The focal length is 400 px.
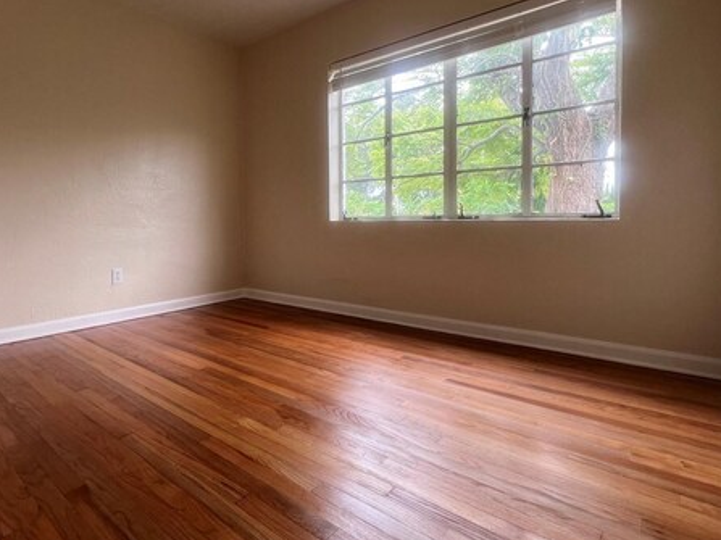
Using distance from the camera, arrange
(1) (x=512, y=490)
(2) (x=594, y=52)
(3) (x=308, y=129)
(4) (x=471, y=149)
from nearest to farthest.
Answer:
(1) (x=512, y=490) → (2) (x=594, y=52) → (4) (x=471, y=149) → (3) (x=308, y=129)

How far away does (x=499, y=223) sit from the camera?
258cm

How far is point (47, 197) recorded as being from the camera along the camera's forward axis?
243 cm

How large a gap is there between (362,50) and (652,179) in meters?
2.02

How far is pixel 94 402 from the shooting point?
63.8 inches

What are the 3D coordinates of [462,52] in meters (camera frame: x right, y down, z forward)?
(0.62, -1.41, 2.58)

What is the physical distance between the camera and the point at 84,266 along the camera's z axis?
2682 millimetres

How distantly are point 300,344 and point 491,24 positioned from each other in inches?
89.3

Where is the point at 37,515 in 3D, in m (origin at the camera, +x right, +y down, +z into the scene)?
(-0.85, 0.64, 1.00)

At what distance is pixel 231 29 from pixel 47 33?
1.48 meters

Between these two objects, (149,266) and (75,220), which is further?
(149,266)

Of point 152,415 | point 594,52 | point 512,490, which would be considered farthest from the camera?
point 594,52

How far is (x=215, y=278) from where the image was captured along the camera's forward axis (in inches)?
145

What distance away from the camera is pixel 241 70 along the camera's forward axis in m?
3.69

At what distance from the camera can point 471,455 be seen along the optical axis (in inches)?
56.1

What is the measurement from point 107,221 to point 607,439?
124 inches

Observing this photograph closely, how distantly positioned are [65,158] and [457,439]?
292cm

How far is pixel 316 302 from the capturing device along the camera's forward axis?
3.50m

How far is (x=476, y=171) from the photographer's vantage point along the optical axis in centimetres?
265

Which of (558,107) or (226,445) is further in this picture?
(558,107)

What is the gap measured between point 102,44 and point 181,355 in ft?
7.79

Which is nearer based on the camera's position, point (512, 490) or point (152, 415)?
point (512, 490)

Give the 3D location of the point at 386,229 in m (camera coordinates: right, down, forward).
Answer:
(0.16, -0.32, 3.04)
